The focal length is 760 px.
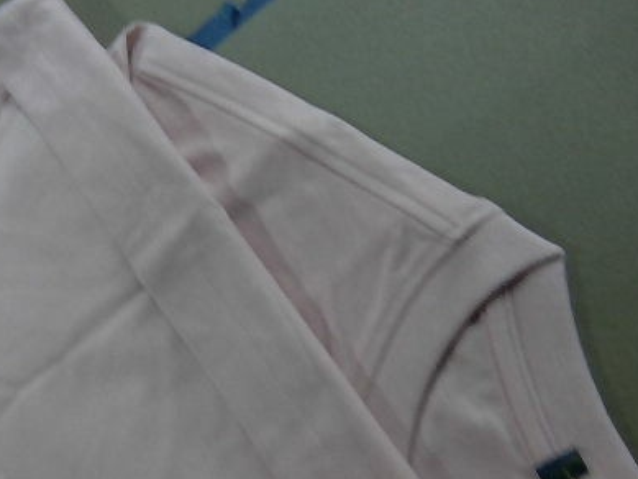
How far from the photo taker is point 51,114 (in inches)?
10.93

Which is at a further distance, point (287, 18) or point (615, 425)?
point (287, 18)

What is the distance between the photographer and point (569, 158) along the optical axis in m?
0.226

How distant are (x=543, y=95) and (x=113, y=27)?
0.497 ft

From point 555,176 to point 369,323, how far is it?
69mm

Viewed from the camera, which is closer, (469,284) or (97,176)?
(469,284)

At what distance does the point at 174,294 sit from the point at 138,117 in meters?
0.065

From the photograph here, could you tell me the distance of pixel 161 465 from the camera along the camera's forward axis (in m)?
0.246

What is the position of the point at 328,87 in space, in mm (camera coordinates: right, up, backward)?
(3, 49, -250)

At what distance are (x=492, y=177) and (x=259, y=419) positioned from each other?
103mm

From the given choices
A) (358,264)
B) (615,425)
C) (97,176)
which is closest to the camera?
(615,425)

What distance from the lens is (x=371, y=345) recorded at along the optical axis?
9.20 inches

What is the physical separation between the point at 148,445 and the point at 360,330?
8.2cm

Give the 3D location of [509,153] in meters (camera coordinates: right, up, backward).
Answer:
(0.056, 0.025, -0.231)

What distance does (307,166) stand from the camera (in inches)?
9.73

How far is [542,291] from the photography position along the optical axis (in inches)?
8.76

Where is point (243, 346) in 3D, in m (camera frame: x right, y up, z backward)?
(-0.024, -0.035, -0.243)

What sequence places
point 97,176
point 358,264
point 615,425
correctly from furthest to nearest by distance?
point 97,176 > point 358,264 > point 615,425

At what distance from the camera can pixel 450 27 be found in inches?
9.52

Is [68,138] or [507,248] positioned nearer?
[507,248]

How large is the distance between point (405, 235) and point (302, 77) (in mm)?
63

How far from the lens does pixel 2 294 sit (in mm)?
273

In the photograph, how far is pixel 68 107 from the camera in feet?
0.905
